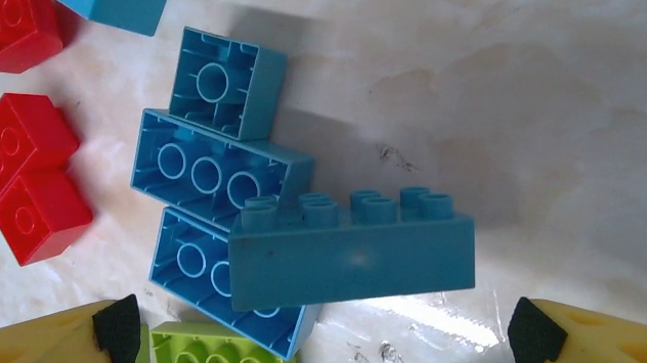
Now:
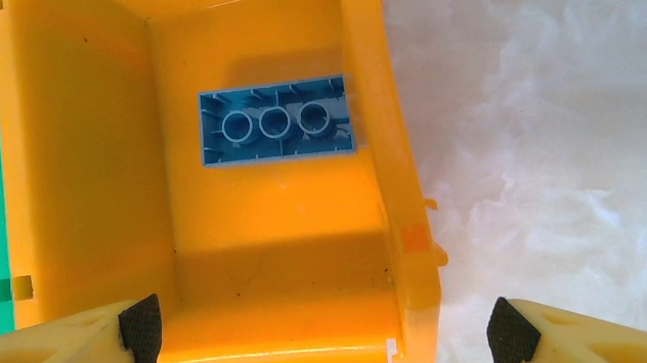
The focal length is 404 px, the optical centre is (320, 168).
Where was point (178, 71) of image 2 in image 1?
out of view
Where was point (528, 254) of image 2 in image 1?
out of view
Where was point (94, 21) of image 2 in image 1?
out of view
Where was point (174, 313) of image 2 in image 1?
out of view
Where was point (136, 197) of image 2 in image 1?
out of view
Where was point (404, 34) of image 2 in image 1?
out of view
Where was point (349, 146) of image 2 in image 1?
out of view
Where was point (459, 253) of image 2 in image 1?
out of view
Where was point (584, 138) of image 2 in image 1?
out of view
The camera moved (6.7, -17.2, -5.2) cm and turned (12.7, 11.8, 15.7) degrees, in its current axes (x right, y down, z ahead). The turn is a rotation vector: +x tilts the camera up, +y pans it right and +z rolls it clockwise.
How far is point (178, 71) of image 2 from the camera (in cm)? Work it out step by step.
In image 1: out of view, so can't triangulate
Depth ≈ 19.6 cm
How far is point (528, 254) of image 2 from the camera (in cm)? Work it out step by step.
In image 1: out of view, so can't triangulate
Depth ≈ 17.0 cm
